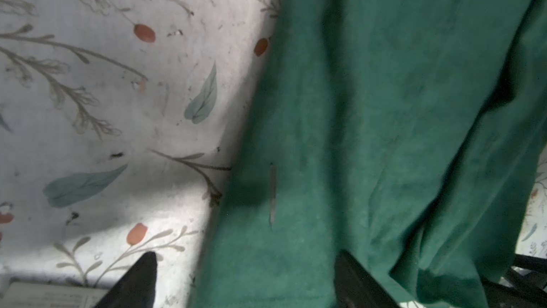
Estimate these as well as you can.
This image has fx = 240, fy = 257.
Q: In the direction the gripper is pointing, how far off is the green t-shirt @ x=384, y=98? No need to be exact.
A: About 6 centimetres.
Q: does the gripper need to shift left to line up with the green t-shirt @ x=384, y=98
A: no
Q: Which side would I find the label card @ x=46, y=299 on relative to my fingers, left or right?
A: Should be left.
